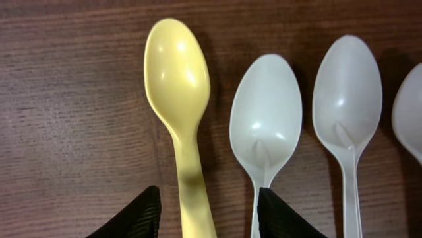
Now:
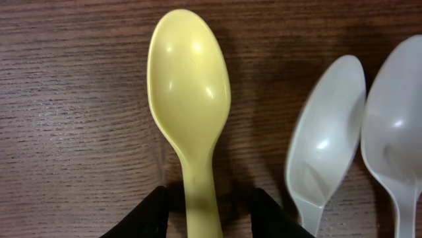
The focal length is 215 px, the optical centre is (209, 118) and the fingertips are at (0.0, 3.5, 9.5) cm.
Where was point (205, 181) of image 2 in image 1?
[191, 152]
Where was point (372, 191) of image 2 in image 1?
[326, 159]
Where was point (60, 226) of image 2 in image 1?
[75, 197]
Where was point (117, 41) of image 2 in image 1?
[118, 44]
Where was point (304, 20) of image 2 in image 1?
[267, 24]
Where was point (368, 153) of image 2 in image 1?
[319, 127]
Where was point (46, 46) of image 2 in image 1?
[60, 49]
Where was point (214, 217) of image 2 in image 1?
[202, 190]
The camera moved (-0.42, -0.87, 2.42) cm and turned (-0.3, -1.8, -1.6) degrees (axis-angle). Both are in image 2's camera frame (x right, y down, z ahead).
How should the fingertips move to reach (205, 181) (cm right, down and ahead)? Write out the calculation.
In image 1: (191, 152)
Lens distortion: small
With the camera's turn undone = (191, 152) rotated by (0.3, 1.8, 1.6) degrees = (197, 150)
Parallax in y = 150 − 181 = -31 px
Pixels from centre = 150 − 118 = 32 px
Depth = (focal length × move down − pixels from centre × move ahead) ÷ parallax = (215 × (-0.87) − 32 × 2.42) ÷ (-31) = (-187.05 − 77.44) ÷ (-31) = -264.49 ÷ (-31) = 8.5 cm
Right of the camera = (x − centre x) × depth ÷ focal length = (205 − 209) × 8.5 ÷ 215 = -0.2 cm
Down from the camera = (y − centre y) × depth ÷ focal length = (181 − 118) × 8.5 ÷ 215 = 2.5 cm
Offset = (right, down, depth) − fingertips = (-0.2, 2.5, 8.5) − (0.0, 3.5, 9.5) = (-0.2, -1.0, -1.0) cm
Would closing now pinch that exact spot? maybe
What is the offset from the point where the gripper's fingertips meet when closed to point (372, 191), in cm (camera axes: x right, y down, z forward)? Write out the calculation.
In image 1: (326, 159)
Lens distortion: small
With the camera's turn undone = (326, 159) rotated by (0.3, 1.8, 1.6) degrees = (334, 162)
Parallax in x = 334 − 372 = -38 px
Pixels from centre = 334 − 209 = 125 px
Depth = (focal length × move right − pixels from centre × move ahead) ÷ parallax = (215 × (-0.42) − 125 × 2.42) ÷ (-38) = (-90.3 − 302.5) ÷ (-38) = -392.8 ÷ (-38) = 10.3 cm
Right of the camera = (x − centre x) × depth ÷ focal length = (372 − 209) × 10.3 ÷ 215 = 7.8 cm
Down from the camera = (y − centre y) × depth ÷ focal length = (191 − 118) × 10.3 ÷ 215 = 3.5 cm
Offset = (right, down, depth) − fingertips = (7.8, 3.5, 10.3) − (0.0, 3.5, 9.5) = (7.8, 0.0, 0.8) cm
Would closing now pinch that exact spot? no
